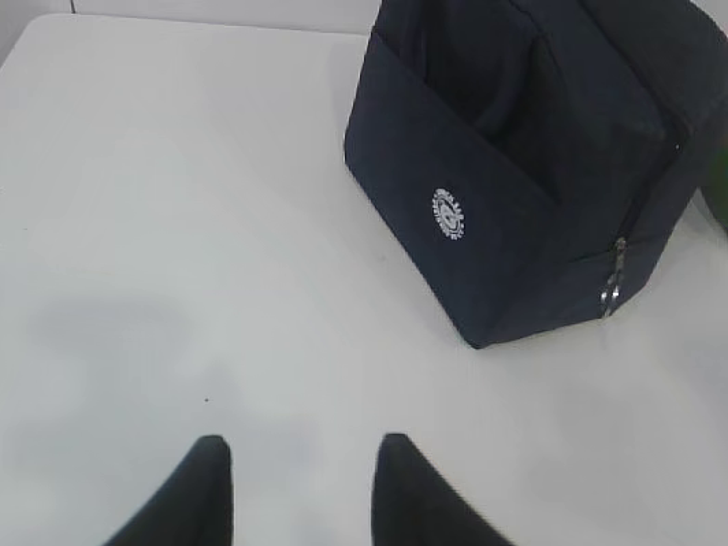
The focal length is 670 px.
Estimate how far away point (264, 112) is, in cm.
50.8
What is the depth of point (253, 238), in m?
0.414
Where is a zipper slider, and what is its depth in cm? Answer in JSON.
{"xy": [611, 293], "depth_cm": 35.6}
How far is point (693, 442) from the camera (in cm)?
33.9
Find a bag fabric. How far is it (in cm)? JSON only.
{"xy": [531, 140], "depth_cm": 30.4}
